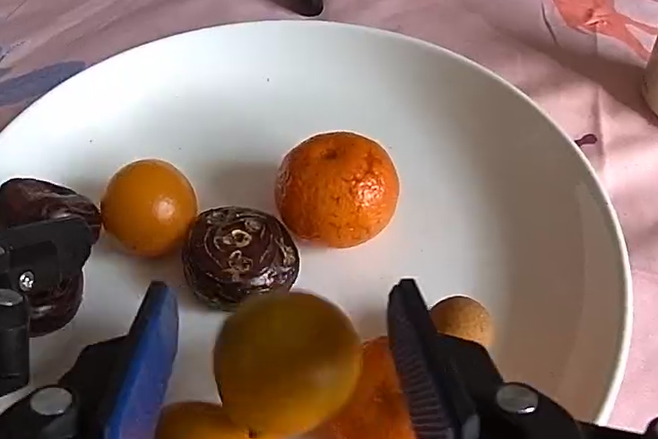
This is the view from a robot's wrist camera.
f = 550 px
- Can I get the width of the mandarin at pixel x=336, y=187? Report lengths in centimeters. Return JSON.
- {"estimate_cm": 4.4}
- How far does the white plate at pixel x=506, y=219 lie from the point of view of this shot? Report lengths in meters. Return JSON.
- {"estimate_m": 0.207}
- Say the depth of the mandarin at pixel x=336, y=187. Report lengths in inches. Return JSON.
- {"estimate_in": 7.5}
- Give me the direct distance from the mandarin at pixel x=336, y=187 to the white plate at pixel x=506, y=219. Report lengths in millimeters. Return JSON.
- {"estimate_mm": 74}
